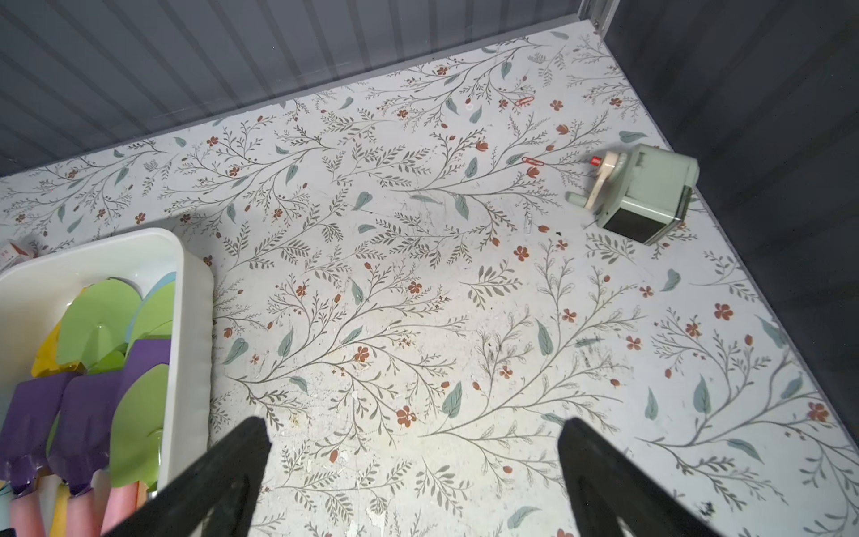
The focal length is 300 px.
Laterally, the green pencil sharpener lies away from the gripper tips by 22.4 cm right.
To be level with the green pencil sharpener, the gripper must still advance 23.1 cm.
